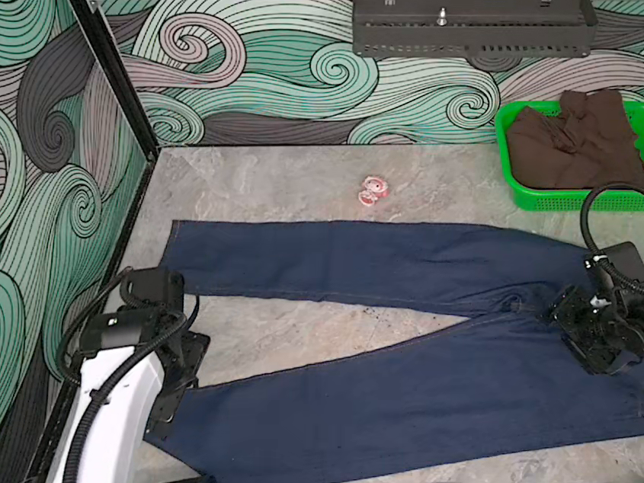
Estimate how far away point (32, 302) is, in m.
0.879
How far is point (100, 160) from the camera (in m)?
1.088
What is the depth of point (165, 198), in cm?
115.8
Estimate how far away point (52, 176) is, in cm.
92.9
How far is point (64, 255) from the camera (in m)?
0.962
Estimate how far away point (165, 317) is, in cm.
57.8
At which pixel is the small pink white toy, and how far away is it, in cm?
(374, 187), 113.1 cm
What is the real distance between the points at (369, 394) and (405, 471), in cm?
13.3
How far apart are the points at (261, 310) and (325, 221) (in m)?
0.222
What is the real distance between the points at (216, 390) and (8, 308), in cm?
33.0
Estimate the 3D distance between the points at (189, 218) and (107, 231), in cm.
16.2
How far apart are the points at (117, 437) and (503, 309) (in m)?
0.663
